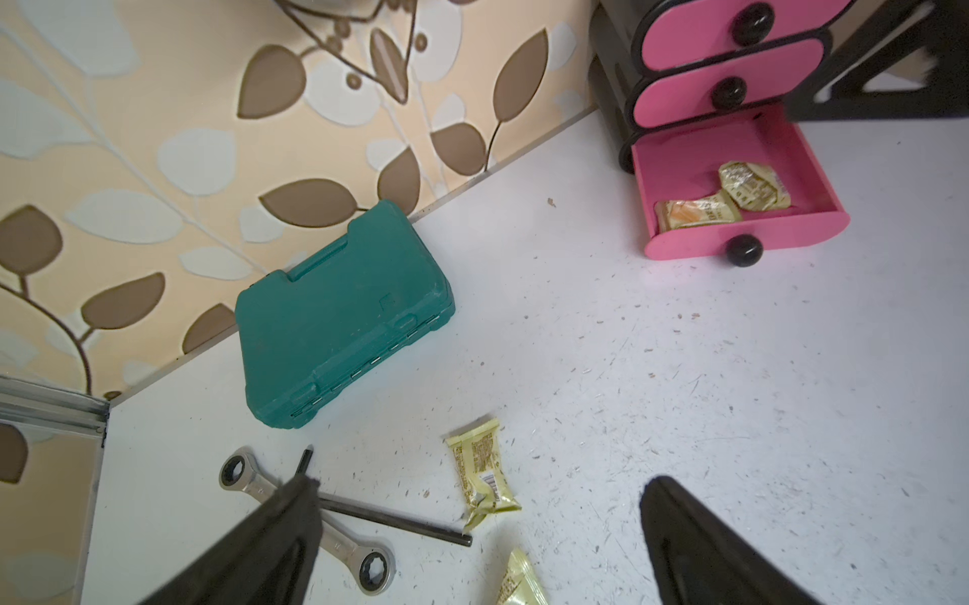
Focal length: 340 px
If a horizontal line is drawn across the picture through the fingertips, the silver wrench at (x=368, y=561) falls below it.
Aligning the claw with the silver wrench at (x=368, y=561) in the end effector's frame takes 10.1 cm to the left and 24.1 cm down.
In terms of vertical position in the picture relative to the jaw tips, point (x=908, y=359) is further up.
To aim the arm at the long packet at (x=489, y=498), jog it 0.6 cm to the right and 19.0 cm down.
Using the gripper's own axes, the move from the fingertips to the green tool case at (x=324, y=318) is 18.0 cm to the left, 10.2 cm down and 27.2 cm forward.
